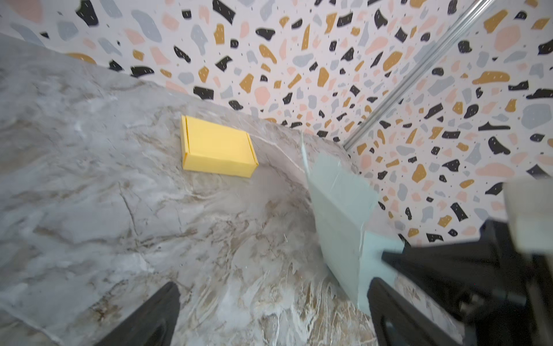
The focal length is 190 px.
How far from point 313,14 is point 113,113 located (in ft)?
1.670

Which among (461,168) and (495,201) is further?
(461,168)

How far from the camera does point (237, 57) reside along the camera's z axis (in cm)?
51.9

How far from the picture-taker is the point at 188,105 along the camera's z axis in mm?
495

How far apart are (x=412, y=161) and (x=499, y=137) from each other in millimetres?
217

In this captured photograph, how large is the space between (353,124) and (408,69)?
0.251 metres

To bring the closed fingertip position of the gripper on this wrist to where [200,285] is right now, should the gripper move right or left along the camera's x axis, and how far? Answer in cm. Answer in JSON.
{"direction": "left", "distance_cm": 10.3}

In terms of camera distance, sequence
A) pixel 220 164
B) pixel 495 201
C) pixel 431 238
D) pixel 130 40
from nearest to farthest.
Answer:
pixel 220 164 < pixel 130 40 < pixel 495 201 < pixel 431 238

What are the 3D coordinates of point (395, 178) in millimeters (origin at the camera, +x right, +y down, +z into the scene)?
(482, -13, 768)

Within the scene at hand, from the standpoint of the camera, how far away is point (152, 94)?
453mm

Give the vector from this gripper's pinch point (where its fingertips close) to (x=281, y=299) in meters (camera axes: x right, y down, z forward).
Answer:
(0.015, 0.135, 0.235)

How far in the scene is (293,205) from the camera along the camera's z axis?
1.591 feet

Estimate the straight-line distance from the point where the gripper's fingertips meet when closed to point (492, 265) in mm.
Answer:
181

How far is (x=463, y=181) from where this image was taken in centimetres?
61.3

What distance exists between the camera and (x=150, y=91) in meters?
0.456

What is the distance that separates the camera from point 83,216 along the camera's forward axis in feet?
0.843

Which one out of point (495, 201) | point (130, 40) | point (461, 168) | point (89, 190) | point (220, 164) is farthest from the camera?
point (461, 168)

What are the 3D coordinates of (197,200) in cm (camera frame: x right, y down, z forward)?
(-13.9, 3.2, 35.6)

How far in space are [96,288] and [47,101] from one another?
0.305 m

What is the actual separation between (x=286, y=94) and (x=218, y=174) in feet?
1.248

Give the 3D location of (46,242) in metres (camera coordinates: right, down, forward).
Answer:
(-0.263, 0.065, 0.226)

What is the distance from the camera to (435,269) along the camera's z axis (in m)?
0.166

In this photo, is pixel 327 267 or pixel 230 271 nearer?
pixel 230 271

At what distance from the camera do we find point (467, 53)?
632mm

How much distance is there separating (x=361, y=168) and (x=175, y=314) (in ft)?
2.993

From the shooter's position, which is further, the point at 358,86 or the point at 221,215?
the point at 358,86

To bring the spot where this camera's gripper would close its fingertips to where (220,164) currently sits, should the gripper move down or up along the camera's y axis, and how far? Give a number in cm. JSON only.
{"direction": "up", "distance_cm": 8.4}
